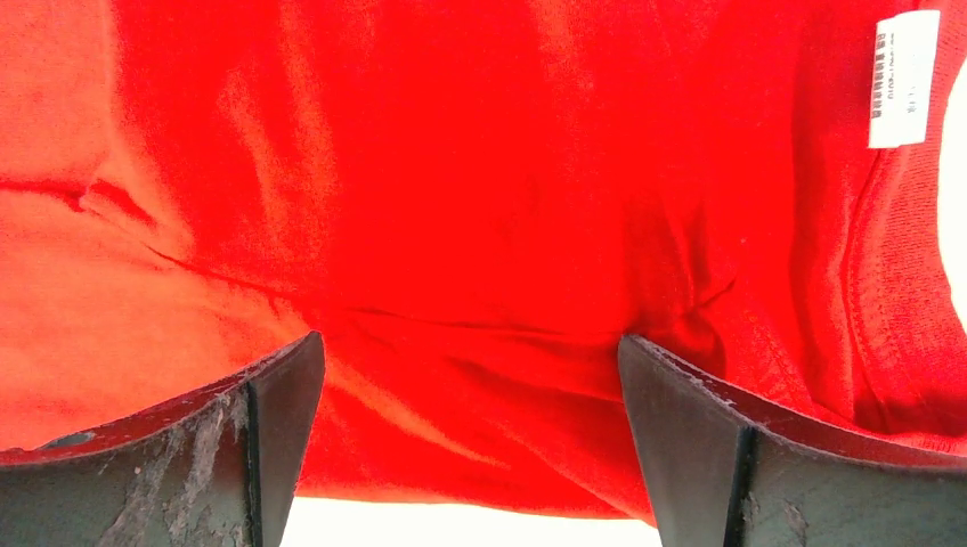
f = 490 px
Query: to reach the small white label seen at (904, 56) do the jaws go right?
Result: Yes.
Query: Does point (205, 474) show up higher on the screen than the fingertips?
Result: No.
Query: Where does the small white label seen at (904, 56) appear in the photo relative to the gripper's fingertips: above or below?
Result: Above.
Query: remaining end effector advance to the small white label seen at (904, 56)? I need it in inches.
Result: 1.3 inches.
